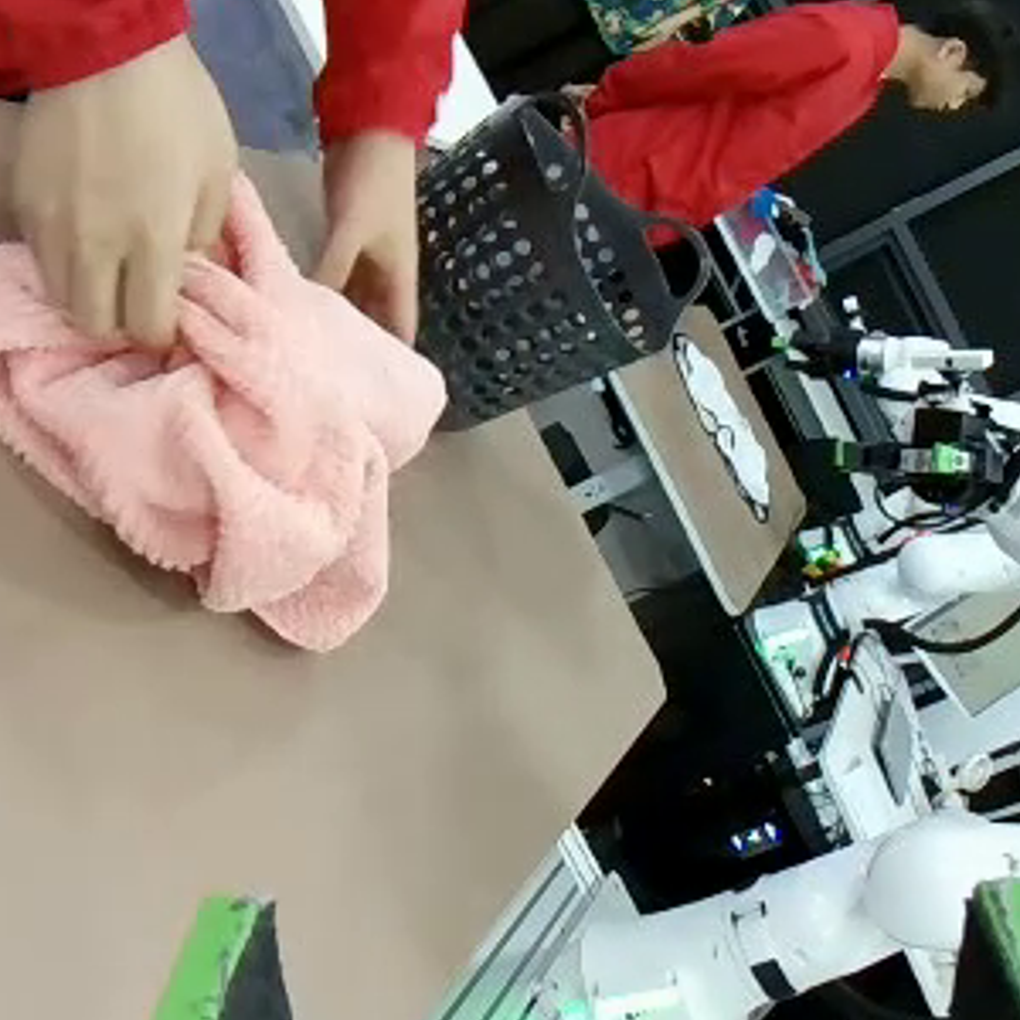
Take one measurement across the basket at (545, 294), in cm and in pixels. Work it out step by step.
Actual size ~ 21.0 cm
Opposite edges: (486, 125), (591, 376)
Size in the image = sqrt((591 - 486)**2 + (376 - 125)**2) = 272 px
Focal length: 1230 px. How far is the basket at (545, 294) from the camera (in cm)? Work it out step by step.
Depth = focal length * actual size / size in the image = 1230 * 21.0 / 272 = 95.0 cm
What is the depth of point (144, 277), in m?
0.50
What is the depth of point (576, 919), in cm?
116.6
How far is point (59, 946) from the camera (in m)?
0.45
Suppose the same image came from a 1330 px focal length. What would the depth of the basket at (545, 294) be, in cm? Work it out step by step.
Depth = focal length * actual size / size in the image = 1330 * 21.0 / 272 = 102.7 cm
